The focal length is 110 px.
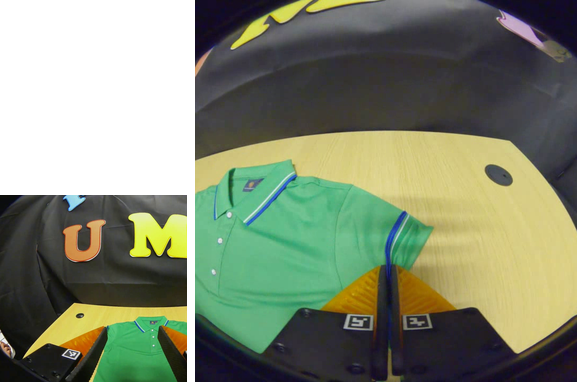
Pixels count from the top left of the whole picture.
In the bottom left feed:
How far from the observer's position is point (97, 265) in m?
0.582

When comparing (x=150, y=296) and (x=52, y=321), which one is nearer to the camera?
(x=150, y=296)

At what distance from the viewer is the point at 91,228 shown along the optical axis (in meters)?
0.532

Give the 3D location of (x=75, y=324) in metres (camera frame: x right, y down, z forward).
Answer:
(-0.110, 0.216, 0.532)

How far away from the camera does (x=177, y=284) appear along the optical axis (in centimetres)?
41.2

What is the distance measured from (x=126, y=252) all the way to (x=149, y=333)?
0.464 m

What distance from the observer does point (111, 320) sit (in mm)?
514

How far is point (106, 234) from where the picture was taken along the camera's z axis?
1.661ft

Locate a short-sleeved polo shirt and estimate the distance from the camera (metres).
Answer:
(135, 350), 0.301 metres

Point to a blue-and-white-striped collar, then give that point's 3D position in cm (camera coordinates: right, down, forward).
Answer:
(150,323), at (26.0, 19.7, 41.8)

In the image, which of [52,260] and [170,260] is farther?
[52,260]

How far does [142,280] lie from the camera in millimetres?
496

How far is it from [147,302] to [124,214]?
0.603 meters

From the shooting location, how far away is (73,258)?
633mm

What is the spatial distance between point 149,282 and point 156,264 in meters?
0.119

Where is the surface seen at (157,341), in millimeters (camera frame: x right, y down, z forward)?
(224, 243, 302)

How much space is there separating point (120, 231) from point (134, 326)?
0.560 meters

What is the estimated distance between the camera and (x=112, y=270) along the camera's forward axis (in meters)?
0.554
